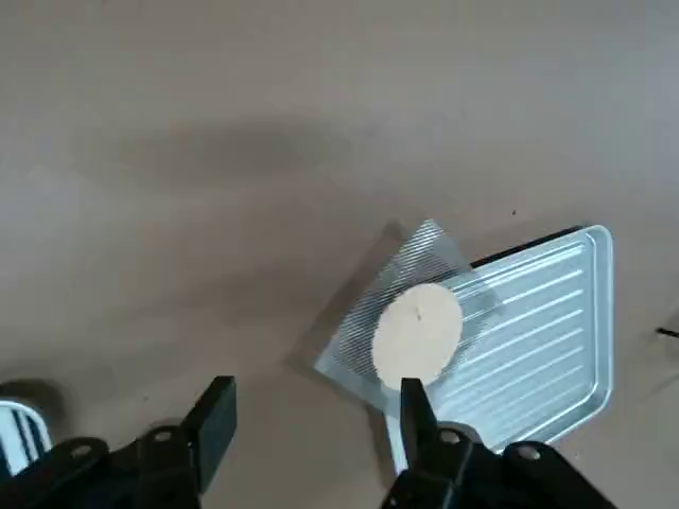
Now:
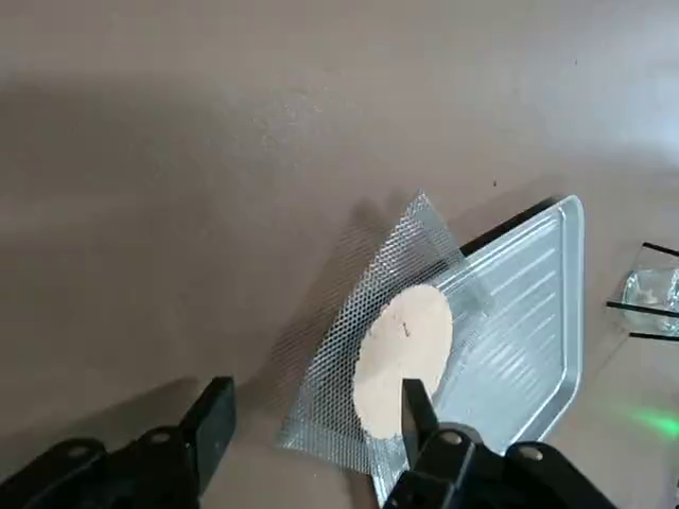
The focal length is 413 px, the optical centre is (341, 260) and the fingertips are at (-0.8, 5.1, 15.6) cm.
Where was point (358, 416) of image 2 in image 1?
[375, 367]
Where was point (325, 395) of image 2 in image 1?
[350, 346]
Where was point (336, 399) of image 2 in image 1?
[359, 351]
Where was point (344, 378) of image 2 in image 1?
[365, 338]
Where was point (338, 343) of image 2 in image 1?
[362, 313]
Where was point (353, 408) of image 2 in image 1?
[372, 361]
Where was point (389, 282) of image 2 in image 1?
[404, 278]
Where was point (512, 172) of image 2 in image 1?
[532, 204]
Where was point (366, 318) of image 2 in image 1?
[384, 300]
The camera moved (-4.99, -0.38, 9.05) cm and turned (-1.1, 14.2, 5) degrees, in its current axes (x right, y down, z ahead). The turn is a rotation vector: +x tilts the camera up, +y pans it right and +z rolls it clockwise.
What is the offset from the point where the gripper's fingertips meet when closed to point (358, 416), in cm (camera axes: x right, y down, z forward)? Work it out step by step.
In image 1: (375, 367)
Lens distortion: small
Corrected for the turn = (375, 367) rotated by (1.1, -14.2, -5) degrees = (281, 360)
Parallax in x = 281 − 358 = -77 px
Pixels from centre = 281 − 341 = -60 px
Depth = (focal length × move right − pixels from centre × move ahead) ÷ parallax = (413 × (-4.99) − (-60) × 9.05) ÷ (-77) = (-2060.87 − (-543)) ÷ (-77) = -1517.87 ÷ (-77) = 19.7 cm
Right of the camera = (x − centre x) × depth ÷ focal length = (358 − 341) × 19.7 ÷ 413 = 0.8 cm
Down from the camera = (y − centre y) × depth ÷ focal length = (416 − 260) × 19.7 ÷ 413 = 7.4 cm
From the fingertips = (right, down, depth) − fingertips = (0.8, 7.4, 19.7) − (-0.8, 5.1, 15.6) = (1.6, 2.3, 4.1) cm
Is that point where the fingertips would close? no
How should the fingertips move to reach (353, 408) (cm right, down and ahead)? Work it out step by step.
In image 1: (372, 361)
Lens distortion: small
Corrected for the turn = (372, 361) rotated by (1.1, -14.2, -5) degrees = (278, 355)
Parallax in x = 278 − 353 = -75 px
Pixels from centre = 278 − 341 = -63 px
Depth = (focal length × move right − pixels from centre × move ahead) ÷ parallax = (413 × (-4.99) − (-63) × 9.05) ÷ (-75) = (-2060.87 − (-570.15)) ÷ (-75) = -1490.72 ÷ (-75) = 19.9 cm
Right of the camera = (x − centre x) × depth ÷ focal length = (353 − 341) × 19.9 ÷ 413 = 0.6 cm
Down from the camera = (y − centre y) × depth ÷ focal length = (408 − 260) × 19.9 ÷ 413 = 7.1 cm
From the fingertips = (right, down, depth) − fingertips = (0.6, 7.1, 19.9) − (-0.8, 5.1, 15.6) = (1.4, 2.0, 4.3) cm
Is that point where the fingertips would close? no
